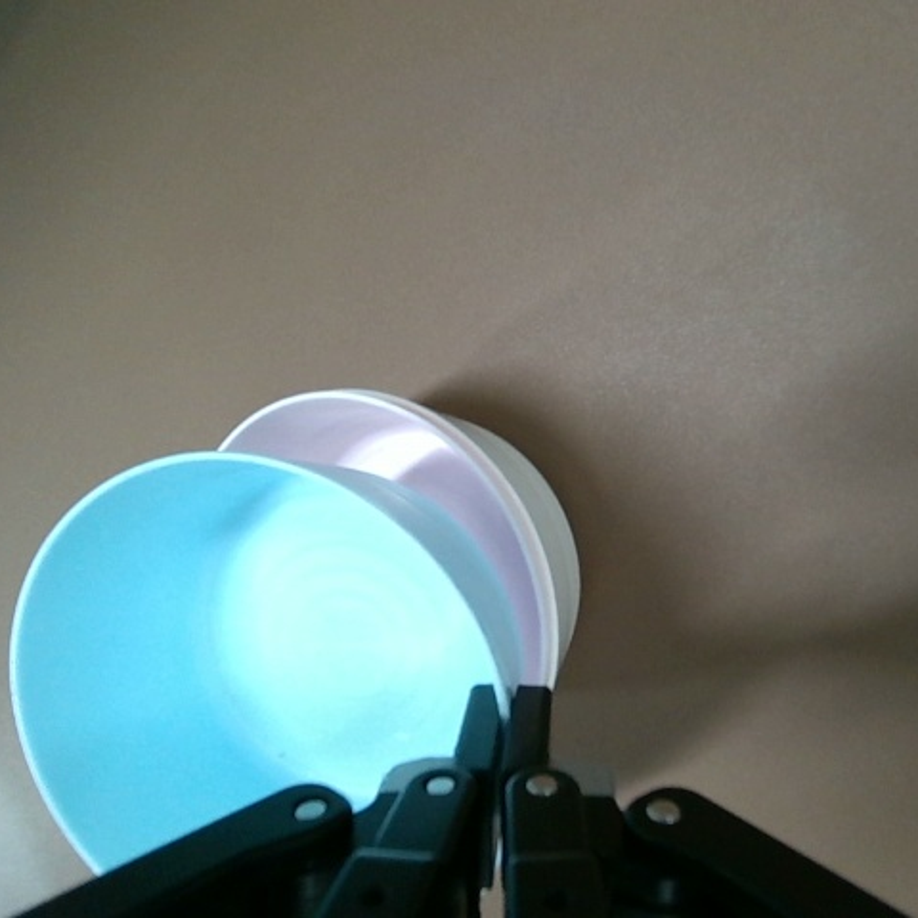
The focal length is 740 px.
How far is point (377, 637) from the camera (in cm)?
20.1
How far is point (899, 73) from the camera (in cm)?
18.0
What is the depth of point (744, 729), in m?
0.213
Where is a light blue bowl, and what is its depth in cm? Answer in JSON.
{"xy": [245, 626], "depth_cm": 20.3}
